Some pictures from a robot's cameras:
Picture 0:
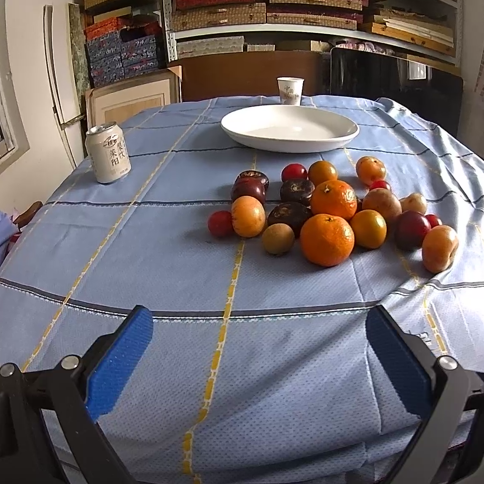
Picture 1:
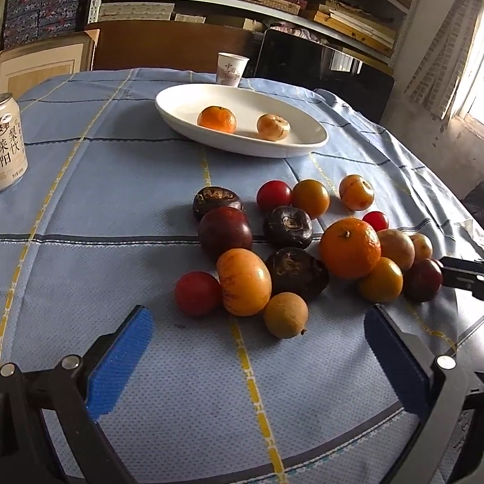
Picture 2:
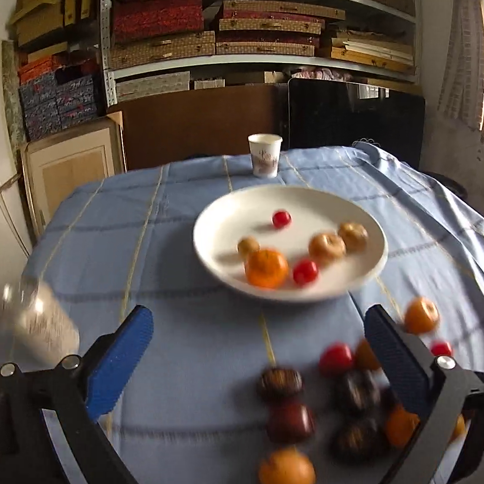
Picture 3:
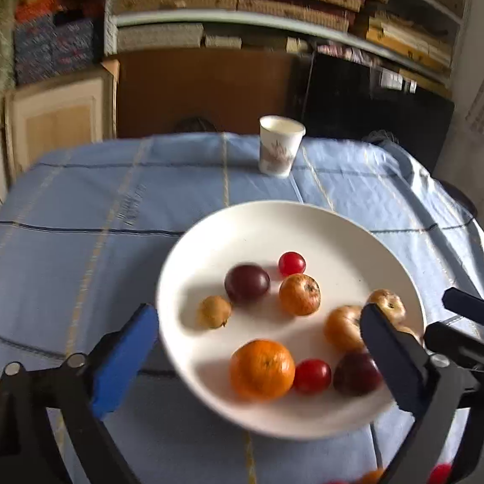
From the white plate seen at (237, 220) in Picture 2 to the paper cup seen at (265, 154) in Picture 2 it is 0.198 metres.
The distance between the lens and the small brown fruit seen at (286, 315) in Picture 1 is 0.144 metres.
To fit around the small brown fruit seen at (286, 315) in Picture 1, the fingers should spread 0.027 metres.
